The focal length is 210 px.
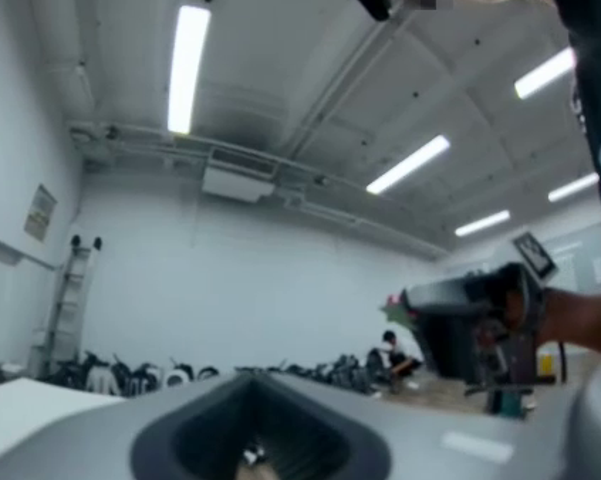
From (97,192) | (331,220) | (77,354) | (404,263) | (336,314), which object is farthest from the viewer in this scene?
(404,263)

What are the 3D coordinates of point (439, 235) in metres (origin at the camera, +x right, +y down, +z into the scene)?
(4.507, -0.248, 6.644)

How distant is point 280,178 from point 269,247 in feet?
3.79

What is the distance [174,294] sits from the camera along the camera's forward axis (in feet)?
8.17

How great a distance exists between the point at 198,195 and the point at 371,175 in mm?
3352

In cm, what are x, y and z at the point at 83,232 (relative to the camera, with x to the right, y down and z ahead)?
(-297.1, -21.8, 204.6)

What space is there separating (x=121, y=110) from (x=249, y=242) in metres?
2.62

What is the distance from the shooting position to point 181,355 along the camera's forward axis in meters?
2.25

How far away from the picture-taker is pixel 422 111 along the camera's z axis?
9.651 ft

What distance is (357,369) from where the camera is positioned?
2820 mm

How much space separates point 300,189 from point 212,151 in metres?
1.55

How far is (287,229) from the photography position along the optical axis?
3.85 meters

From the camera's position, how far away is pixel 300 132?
2.85m

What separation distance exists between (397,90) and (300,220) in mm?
2596

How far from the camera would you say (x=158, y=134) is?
2364 mm

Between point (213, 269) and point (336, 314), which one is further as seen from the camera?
point (336, 314)

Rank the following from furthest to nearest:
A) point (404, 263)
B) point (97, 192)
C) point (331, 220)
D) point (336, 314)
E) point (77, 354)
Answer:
point (404, 263), point (331, 220), point (336, 314), point (97, 192), point (77, 354)

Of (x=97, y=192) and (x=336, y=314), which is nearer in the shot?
(x=97, y=192)

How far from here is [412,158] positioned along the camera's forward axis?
8.915 feet

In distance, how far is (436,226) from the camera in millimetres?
6409

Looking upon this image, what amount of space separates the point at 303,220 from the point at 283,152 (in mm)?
1328

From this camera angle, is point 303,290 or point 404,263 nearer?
point 303,290

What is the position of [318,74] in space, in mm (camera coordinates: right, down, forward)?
(285, -1910, 2242)
